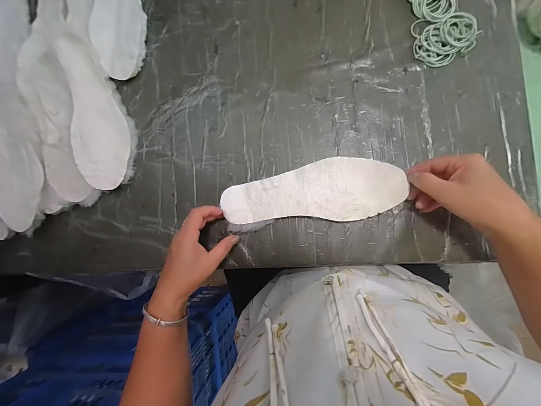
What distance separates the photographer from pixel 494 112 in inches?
12.77

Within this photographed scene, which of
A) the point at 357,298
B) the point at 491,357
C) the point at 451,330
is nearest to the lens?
the point at 491,357

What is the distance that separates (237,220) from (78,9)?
48.9 centimetres

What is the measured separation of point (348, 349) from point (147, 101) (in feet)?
1.594

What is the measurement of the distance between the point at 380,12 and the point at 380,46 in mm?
54

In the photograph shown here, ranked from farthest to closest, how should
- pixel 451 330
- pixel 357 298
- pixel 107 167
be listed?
pixel 107 167
pixel 357 298
pixel 451 330

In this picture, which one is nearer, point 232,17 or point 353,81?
point 353,81

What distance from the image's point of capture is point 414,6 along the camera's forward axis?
1.144 feet

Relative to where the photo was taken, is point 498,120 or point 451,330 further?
point 498,120

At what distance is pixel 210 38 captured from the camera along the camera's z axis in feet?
1.356

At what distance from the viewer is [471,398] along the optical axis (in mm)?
156

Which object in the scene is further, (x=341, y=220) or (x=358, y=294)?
(x=341, y=220)

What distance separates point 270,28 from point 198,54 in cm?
13.5

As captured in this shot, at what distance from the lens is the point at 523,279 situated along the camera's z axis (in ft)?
0.827

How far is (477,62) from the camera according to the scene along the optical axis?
0.332 meters

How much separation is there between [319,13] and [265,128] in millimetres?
206

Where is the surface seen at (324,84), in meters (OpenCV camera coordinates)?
(0.087, -0.190, 0.372)

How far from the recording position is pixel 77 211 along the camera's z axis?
0.419 metres

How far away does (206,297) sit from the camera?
1035 millimetres

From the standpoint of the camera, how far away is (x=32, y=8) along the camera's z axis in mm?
488

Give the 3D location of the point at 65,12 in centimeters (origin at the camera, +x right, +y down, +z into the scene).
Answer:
(-39.5, -36.6, 44.7)

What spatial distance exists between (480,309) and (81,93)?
111.7cm

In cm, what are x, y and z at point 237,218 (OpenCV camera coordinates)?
(-5.2, 2.4, 36.6)
